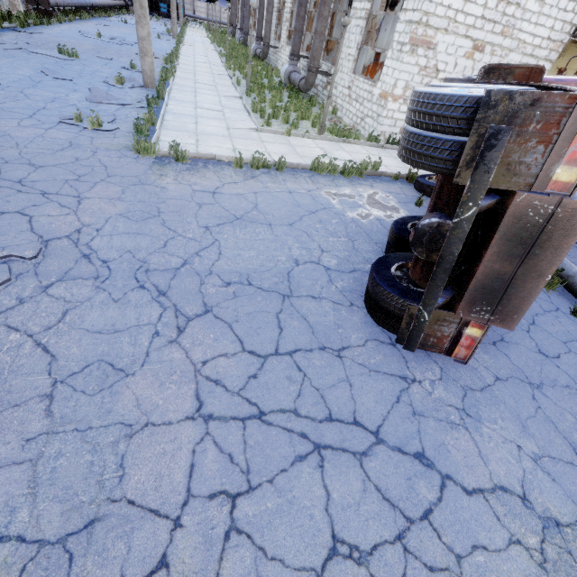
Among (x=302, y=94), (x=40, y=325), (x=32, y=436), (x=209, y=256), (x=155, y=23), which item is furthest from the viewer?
(x=155, y=23)

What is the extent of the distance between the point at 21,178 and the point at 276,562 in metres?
6.84

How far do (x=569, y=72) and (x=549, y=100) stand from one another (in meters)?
14.7

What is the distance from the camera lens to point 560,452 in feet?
10.1

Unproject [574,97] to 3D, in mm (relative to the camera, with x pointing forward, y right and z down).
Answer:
(2031, 2015, -1343)

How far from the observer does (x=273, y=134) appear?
32.9 ft

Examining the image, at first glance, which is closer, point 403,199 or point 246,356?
point 246,356

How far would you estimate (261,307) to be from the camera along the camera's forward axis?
3.86 metres

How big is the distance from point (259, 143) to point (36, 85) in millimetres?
7545

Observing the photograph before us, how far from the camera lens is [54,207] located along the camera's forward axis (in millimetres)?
4672

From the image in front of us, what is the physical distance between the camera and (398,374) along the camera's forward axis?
3457 mm

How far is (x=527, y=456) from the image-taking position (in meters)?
2.98

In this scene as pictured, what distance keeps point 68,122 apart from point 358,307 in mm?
8577

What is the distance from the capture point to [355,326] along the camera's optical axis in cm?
391

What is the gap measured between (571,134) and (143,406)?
4118mm

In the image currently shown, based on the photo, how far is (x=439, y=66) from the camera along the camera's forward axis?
10.3 meters

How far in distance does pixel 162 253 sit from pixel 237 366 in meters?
2.23

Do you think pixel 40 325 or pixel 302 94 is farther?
pixel 302 94

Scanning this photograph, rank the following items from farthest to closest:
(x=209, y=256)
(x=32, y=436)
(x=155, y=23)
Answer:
(x=155, y=23) > (x=209, y=256) > (x=32, y=436)

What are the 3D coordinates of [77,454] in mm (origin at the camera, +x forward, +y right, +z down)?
(2311, -1693, 1332)

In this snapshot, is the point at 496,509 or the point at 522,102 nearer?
the point at 522,102

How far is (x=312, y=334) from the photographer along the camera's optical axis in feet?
12.0

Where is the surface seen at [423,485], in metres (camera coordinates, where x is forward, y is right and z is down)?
(2.60, 1.22, 1.78)
